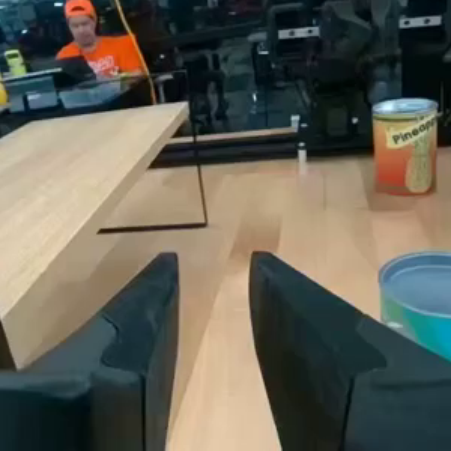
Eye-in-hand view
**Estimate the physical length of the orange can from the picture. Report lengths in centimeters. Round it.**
11 cm

